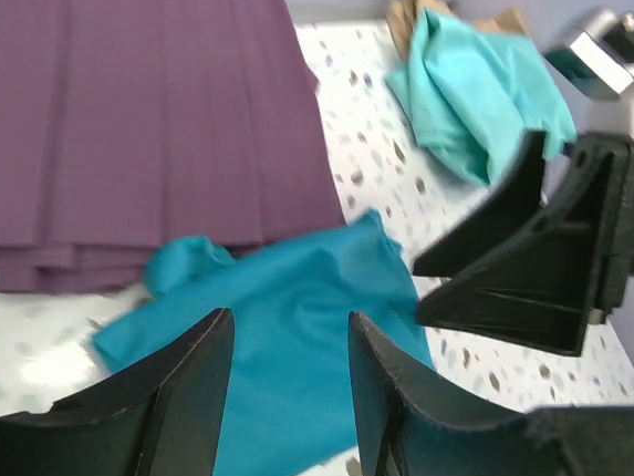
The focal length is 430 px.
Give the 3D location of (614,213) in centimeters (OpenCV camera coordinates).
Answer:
(12.7, -1.1, 18.3)

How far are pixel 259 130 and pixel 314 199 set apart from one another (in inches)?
2.63

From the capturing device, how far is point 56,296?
267mm

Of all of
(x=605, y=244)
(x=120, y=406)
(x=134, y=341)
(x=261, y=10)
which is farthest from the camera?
(x=261, y=10)

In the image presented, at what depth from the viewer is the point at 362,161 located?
453 mm

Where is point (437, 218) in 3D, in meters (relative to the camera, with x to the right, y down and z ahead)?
(0.137, -0.022, 0.491)

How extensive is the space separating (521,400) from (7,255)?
497 mm

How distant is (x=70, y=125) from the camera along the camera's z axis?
261 millimetres

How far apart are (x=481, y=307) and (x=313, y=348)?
5.02 inches

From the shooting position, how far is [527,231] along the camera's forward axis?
206 millimetres

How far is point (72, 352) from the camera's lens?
0.262m

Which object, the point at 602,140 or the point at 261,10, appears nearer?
the point at 602,140

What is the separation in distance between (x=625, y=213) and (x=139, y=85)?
28.6 cm

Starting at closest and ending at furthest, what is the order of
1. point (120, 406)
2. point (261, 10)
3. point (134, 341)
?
1. point (120, 406)
2. point (134, 341)
3. point (261, 10)

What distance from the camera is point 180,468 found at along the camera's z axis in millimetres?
84

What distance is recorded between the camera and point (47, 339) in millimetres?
257

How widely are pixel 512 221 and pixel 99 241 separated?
0.259 m

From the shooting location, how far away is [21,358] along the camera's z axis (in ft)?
0.812

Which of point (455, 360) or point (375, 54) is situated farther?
point (375, 54)

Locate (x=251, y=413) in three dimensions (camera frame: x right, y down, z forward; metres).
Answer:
(-0.041, 0.111, 0.269)

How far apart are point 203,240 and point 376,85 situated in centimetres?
31.4

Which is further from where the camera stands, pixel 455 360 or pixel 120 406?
pixel 455 360

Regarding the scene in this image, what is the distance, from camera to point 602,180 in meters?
0.183
